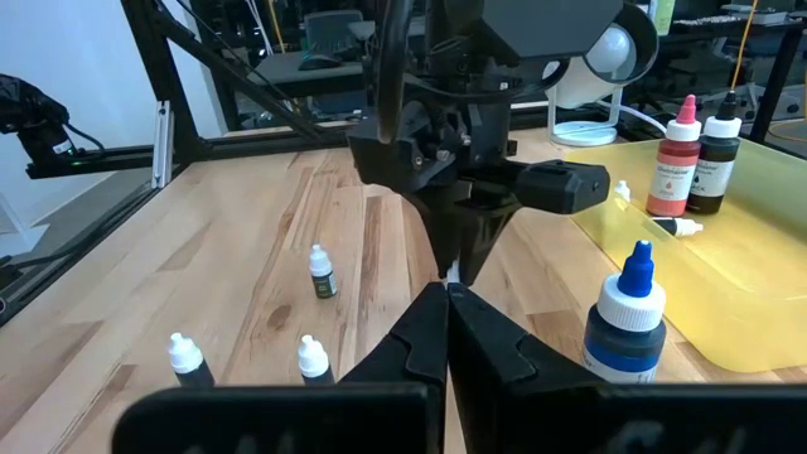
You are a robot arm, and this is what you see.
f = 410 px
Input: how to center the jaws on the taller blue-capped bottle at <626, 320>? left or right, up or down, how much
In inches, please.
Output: right: 3.4 / down: 1.8
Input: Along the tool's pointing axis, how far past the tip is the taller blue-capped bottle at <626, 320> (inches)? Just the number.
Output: 2.4
